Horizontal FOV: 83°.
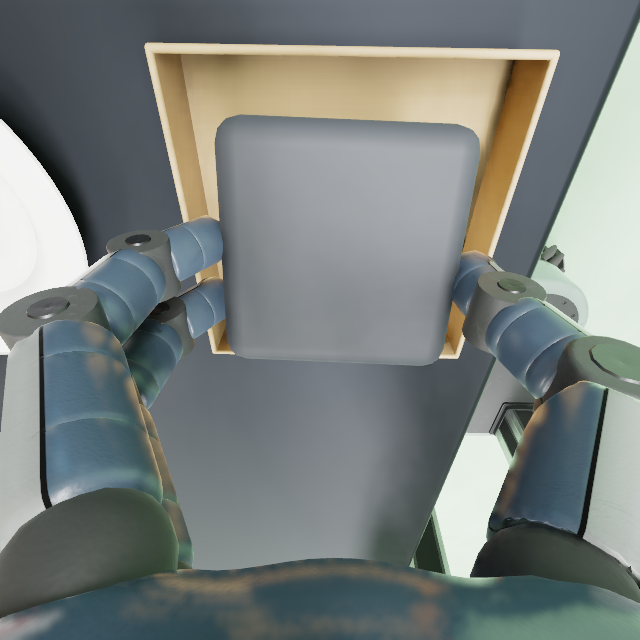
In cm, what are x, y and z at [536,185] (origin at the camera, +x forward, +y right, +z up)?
(18.9, 11.5, 7.1)

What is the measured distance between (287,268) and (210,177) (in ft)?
0.332

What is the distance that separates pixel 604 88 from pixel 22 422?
23.8 centimetres

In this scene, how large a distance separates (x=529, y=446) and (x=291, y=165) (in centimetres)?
9.0

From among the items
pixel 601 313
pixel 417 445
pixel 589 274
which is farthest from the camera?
pixel 601 313

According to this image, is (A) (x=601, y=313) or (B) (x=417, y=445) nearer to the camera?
(B) (x=417, y=445)

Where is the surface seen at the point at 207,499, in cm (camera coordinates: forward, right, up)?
(39.4, -12.4, -19.8)

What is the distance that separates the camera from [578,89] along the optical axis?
163 mm

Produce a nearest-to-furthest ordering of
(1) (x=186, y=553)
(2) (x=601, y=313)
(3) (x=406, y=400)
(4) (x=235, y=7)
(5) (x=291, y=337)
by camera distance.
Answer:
(1) (x=186, y=553), (5) (x=291, y=337), (4) (x=235, y=7), (3) (x=406, y=400), (2) (x=601, y=313)

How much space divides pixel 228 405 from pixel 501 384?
2.891 feet

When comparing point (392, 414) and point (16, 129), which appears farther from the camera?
point (392, 414)

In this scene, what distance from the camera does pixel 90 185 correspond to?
192mm

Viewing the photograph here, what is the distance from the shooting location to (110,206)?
0.199 metres

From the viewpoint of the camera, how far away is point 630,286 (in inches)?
42.37

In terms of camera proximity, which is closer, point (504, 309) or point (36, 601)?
point (36, 601)

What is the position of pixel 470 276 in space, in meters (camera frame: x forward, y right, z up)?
(0.112, 0.047, 0.014)

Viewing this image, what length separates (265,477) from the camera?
0.365 meters

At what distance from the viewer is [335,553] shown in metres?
0.476

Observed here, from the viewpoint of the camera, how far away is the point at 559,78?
0.527 ft

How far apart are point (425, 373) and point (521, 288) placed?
182 millimetres

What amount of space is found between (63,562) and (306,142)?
0.331 ft

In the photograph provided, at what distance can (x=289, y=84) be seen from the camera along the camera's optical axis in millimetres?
159

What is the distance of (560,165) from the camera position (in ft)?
0.599
